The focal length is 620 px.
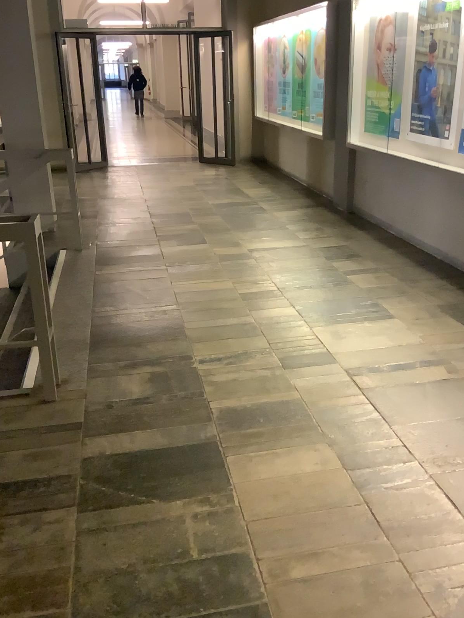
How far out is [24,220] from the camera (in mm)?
2849

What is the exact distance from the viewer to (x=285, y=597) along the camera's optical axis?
6.24 feet

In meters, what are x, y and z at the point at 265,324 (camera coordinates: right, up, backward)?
(0.21, -0.10, -3.89)

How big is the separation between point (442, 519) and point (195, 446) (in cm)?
102

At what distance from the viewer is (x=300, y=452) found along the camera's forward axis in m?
2.59

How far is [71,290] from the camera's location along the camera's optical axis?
4598 millimetres

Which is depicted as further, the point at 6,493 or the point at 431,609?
the point at 6,493

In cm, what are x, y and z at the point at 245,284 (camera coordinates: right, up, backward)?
(10, 19, -459)

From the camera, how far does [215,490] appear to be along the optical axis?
7.81ft

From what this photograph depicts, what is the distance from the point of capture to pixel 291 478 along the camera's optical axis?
243 centimetres

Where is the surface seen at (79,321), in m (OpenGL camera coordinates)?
(-0.98, -0.08, -4.01)

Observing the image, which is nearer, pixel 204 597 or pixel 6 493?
pixel 204 597

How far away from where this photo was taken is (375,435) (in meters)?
2.69

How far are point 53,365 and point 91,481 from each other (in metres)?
1.08

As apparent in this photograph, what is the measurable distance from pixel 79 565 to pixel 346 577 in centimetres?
85

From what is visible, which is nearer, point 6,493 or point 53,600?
point 53,600

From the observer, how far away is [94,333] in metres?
3.83

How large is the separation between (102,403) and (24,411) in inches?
14.3

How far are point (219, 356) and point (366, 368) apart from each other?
82 centimetres

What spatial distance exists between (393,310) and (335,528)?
214cm

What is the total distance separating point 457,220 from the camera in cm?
460
